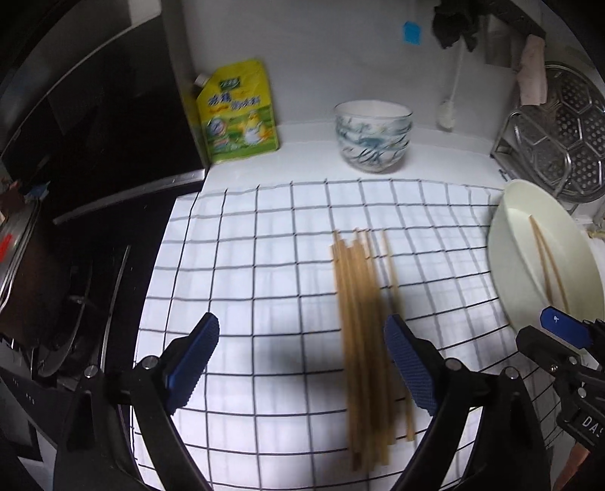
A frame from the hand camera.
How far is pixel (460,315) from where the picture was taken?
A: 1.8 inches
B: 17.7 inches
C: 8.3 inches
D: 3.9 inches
C
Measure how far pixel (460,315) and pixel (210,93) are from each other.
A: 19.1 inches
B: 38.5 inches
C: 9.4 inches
A
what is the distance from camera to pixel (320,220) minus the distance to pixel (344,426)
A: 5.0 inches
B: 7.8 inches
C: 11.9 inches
A
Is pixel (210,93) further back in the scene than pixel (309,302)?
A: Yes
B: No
A
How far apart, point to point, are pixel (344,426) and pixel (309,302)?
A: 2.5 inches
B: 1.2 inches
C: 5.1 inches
C
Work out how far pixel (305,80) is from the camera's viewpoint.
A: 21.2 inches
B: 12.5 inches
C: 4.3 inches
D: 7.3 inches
B
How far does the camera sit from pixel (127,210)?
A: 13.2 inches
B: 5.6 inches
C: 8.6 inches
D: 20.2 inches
A
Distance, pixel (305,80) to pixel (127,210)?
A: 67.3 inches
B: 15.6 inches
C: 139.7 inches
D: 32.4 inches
B
